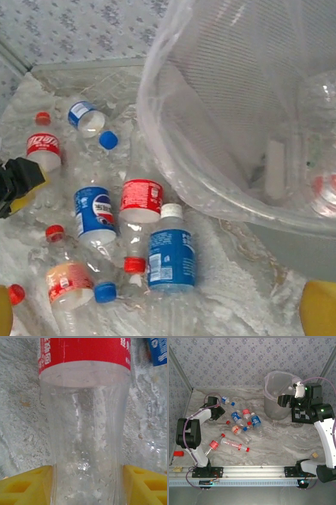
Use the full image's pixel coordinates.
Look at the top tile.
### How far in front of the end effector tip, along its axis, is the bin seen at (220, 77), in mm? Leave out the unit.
253

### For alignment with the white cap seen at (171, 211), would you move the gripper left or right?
right

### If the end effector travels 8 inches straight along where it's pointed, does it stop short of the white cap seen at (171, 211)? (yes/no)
Yes

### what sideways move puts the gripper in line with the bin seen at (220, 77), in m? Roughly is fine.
0.06 right

